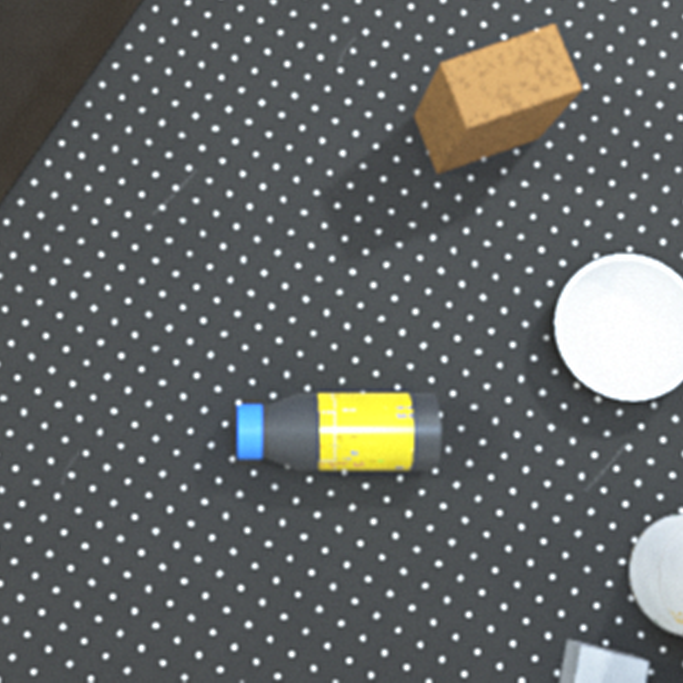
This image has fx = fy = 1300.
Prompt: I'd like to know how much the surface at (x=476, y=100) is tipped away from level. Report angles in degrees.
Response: 0

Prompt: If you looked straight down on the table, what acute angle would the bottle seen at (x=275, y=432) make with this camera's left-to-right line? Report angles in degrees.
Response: 1

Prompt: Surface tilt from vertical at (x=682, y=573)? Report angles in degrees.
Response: 0

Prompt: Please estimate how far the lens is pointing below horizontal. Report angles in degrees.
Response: 82

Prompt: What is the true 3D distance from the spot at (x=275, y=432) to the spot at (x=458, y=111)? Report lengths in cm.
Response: 19.8

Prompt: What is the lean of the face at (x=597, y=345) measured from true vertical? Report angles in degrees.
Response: 88

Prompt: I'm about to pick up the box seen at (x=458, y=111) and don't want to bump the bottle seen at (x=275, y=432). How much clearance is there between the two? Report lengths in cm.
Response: 13.2

